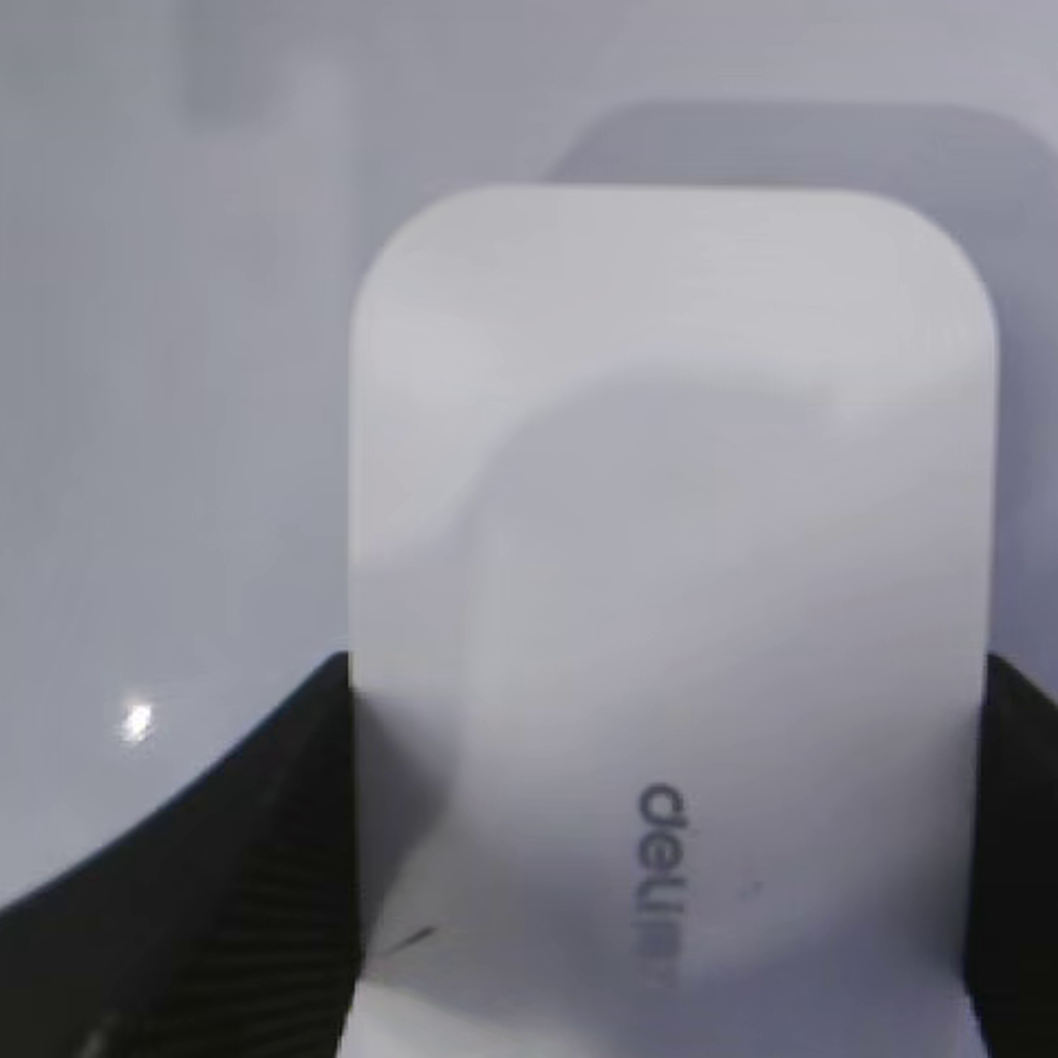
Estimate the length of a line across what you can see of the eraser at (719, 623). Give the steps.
Actual size ≈ 6.1 cm
Endpoints: (351, 620), (986, 626)
Size in pixels = √((986 − 351)² + (626 − 620)²) = 635 px
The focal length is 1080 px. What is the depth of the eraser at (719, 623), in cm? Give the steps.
Depth = focal length × actual size ÷ size in pixels = 1080 × 6.1 ÷ 635 = 10.4 cm
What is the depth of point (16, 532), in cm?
13.8
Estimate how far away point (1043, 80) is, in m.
0.12
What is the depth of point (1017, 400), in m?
0.12
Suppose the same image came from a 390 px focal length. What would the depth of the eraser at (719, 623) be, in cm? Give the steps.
Depth = focal length × actual size ÷ size in pixels = 390 × 6.1 ÷ 635 = 3.7 cm
